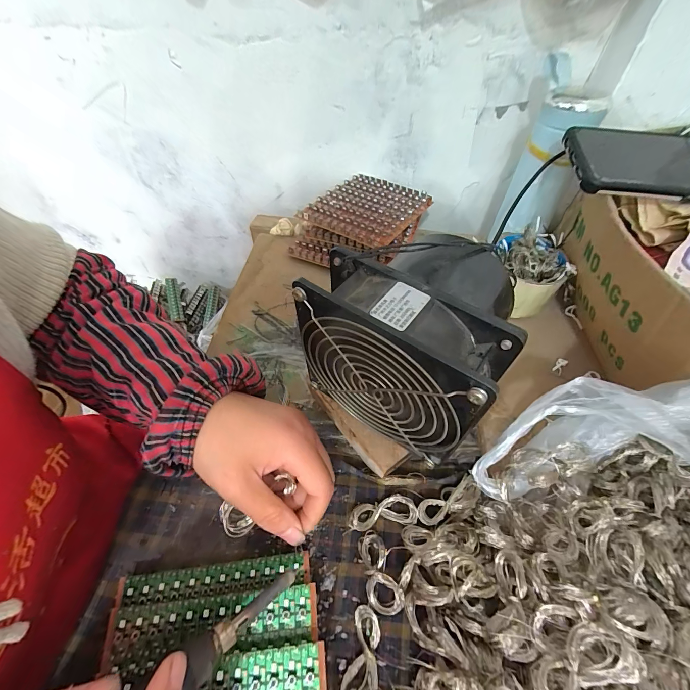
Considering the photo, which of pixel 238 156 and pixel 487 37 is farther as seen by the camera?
pixel 238 156

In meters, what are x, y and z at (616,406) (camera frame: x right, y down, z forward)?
(0.172, 0.039, 0.201)

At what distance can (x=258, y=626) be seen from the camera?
0.644ft

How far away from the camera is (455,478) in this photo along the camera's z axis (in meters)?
0.25

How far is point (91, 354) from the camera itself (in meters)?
0.24

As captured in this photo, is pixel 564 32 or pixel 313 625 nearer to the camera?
pixel 313 625

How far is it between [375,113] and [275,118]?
14.0 cm

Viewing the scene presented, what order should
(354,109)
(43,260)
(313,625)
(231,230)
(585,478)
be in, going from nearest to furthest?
(313,625)
(585,478)
(43,260)
(354,109)
(231,230)

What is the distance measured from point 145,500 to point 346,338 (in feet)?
0.70

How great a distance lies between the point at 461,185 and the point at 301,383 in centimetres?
38.3

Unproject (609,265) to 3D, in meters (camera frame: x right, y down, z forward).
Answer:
(0.221, -0.067, 0.267)

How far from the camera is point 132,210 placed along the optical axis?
1.929ft

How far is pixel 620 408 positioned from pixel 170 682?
0.27 meters

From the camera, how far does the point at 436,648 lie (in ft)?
0.63

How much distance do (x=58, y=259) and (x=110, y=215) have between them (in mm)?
420

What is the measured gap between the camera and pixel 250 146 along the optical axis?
0.48 m

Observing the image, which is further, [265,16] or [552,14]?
[265,16]

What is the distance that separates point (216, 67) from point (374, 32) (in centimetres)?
19.8

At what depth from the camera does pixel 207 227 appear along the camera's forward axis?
1.957ft

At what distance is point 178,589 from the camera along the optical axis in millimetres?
212

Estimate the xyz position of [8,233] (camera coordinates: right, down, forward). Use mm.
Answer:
(-246, -81, 233)

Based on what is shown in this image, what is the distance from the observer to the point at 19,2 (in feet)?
1.23

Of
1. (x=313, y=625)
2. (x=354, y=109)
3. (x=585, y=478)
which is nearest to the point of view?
(x=313, y=625)
